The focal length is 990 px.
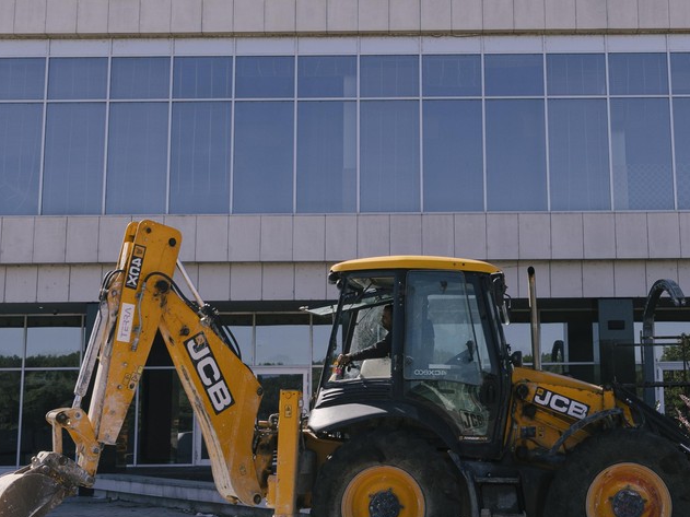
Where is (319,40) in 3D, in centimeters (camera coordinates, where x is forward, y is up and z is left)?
(2110, 460, 53)

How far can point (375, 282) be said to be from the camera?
9219 mm

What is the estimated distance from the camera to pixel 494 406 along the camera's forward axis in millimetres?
8777

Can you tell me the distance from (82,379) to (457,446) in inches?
134

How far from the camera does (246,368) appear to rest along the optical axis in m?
9.28

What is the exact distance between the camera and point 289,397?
29.0 feet

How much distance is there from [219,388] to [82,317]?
14505mm

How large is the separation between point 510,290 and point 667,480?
11.1 meters

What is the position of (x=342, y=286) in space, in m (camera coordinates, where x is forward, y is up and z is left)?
(9.30, -0.27, 0.02)

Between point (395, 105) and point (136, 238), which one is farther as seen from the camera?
point (395, 105)

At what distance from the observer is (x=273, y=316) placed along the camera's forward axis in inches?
882

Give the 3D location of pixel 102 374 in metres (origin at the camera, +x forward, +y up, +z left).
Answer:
(8.80, -1.03, 2.15)

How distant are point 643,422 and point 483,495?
5.41 feet

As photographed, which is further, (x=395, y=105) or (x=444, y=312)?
(x=395, y=105)

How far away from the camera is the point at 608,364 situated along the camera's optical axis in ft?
64.0

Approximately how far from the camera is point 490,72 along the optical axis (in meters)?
20.8

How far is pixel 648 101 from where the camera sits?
67.6 feet

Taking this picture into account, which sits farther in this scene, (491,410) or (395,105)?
(395,105)

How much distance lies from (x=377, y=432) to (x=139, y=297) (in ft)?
8.15

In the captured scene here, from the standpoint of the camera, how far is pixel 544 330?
21.9 metres

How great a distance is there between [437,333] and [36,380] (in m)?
16.2
